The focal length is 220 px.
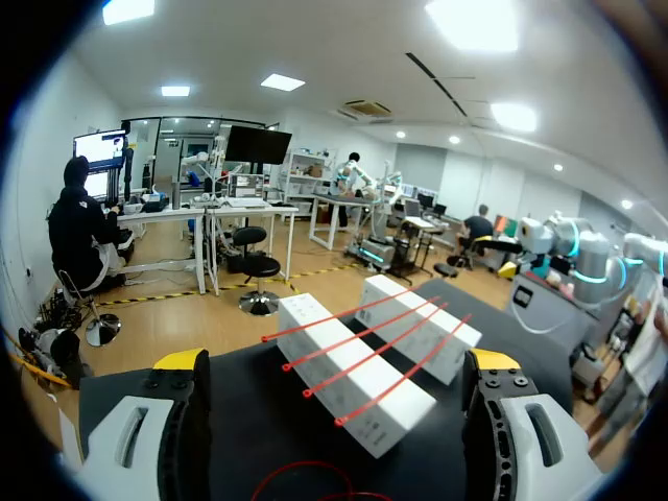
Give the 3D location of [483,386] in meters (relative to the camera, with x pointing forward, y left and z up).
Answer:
(0.061, -0.056, -0.049)

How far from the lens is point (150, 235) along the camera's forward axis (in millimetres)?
2567

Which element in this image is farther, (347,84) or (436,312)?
(347,84)

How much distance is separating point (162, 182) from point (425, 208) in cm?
662.3

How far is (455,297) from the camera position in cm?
73.5

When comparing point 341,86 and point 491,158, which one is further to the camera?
point 491,158

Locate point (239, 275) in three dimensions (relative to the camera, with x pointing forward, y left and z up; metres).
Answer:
(2.137, 1.034, -0.171)

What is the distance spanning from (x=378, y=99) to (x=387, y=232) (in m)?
3.054

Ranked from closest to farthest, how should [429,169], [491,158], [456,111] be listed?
[456,111]
[491,158]
[429,169]

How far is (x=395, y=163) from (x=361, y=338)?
247.93 inches

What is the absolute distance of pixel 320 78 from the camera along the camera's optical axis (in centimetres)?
250.1

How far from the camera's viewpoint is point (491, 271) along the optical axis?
12.678 ft

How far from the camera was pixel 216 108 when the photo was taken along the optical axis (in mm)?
3710

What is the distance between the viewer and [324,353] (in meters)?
0.270

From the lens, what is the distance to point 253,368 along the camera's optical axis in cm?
33.1

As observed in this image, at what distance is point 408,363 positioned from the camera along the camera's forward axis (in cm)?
40.8

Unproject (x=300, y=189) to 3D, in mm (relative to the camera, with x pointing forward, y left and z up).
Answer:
(4558, 838, 1490)

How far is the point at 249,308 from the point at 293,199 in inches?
136.29

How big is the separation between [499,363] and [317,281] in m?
2.284

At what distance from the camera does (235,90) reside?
9.379 ft

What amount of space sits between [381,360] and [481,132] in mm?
4181

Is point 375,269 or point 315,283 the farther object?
point 375,269

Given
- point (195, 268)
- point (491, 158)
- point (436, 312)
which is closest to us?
point (436, 312)
